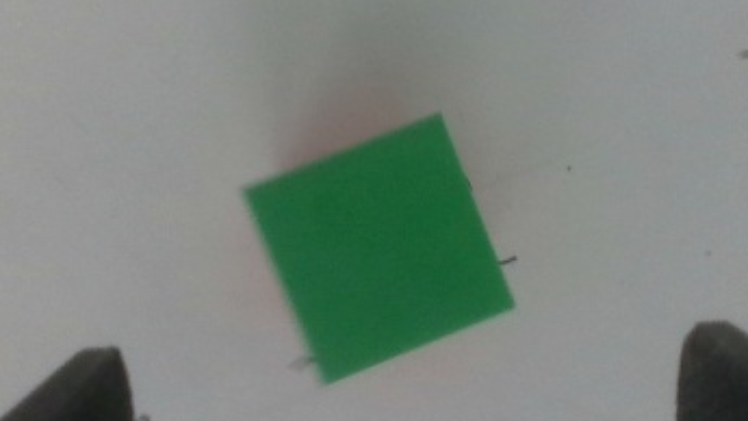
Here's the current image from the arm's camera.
Does the green cube at pixel column 369, row 224 surpass 4 in in width?
Answer: No.
Compute the depth of the green cube at pixel column 369, row 224 in camera coordinates.
Answer: 8.2 in.
